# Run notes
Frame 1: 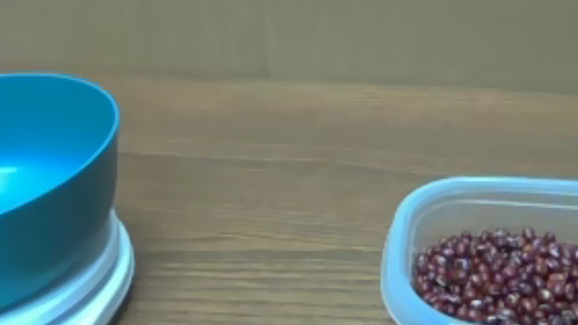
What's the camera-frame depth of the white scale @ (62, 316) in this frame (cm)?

34.2 centimeters.

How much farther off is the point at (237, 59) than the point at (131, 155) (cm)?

12.0 centimeters.

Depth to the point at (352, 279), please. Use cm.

39.5 centimeters.

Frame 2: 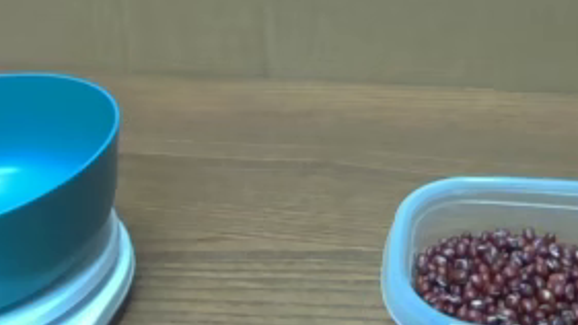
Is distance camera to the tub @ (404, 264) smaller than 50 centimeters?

Yes.

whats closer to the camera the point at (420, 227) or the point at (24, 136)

The point at (420, 227).

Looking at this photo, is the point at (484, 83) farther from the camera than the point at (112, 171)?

Yes.

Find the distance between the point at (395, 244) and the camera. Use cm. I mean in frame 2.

30.0 centimeters.

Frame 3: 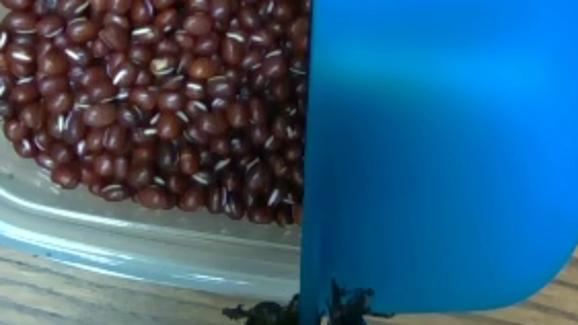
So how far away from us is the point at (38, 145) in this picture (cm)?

17.6 centimeters.

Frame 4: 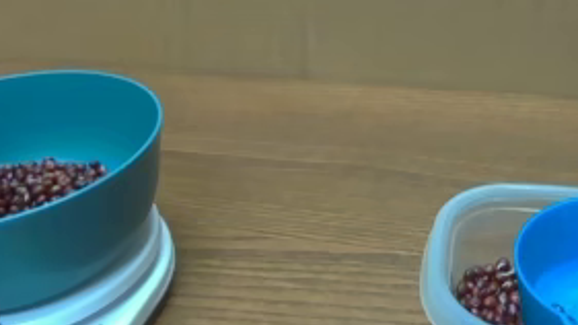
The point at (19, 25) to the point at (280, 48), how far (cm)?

29.7 centimeters.

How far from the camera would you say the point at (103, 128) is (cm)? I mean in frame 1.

37.4 centimeters.

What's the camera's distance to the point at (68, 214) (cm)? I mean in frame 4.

30.1 centimeters.

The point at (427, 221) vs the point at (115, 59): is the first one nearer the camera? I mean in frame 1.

Yes.

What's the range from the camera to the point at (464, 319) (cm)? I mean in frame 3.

23.8 centimeters.

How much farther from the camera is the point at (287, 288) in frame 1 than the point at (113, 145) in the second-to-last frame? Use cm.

21.8 centimeters.

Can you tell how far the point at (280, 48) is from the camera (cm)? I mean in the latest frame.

65.0 centimeters.

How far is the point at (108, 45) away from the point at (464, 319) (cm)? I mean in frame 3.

15.3 centimeters.

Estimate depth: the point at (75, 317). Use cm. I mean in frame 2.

34.6 centimeters.

